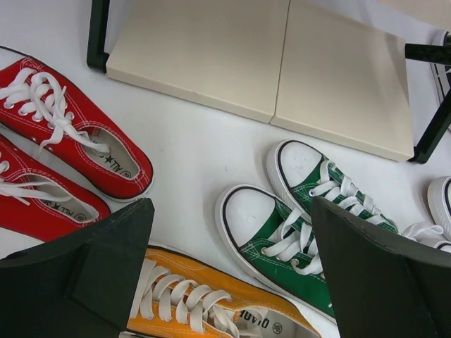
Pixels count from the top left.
Input: By how much, and which way, is the green shoe seen at [266, 236] off to the side of the gripper?
Output: Best guess: 4.0 cm to the right.
